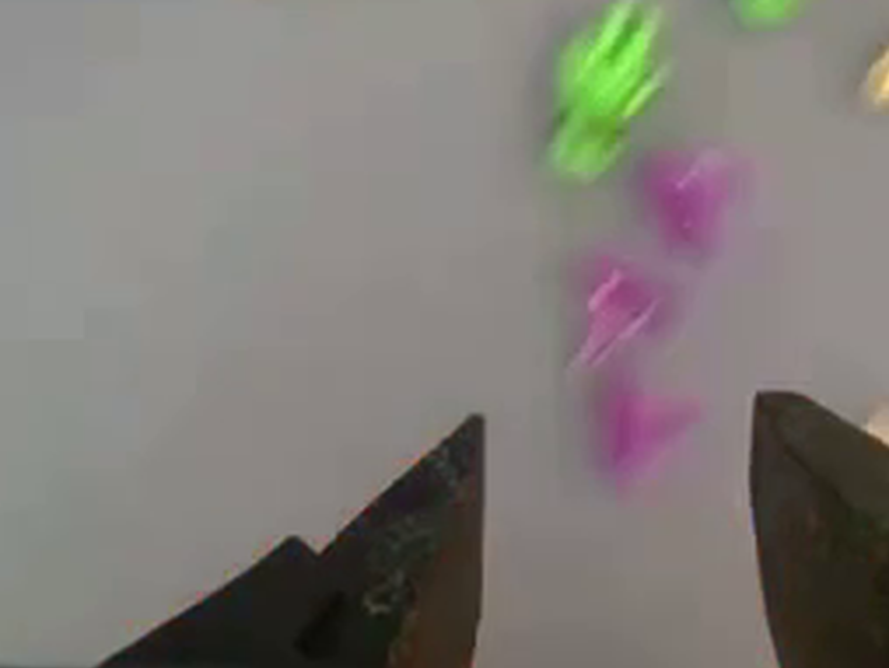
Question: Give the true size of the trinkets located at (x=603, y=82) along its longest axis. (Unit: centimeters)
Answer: 3.8 centimeters

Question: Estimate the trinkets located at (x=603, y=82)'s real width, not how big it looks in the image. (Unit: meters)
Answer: 0.018 meters

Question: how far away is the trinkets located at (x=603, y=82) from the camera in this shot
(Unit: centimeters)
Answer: 21.9 centimeters

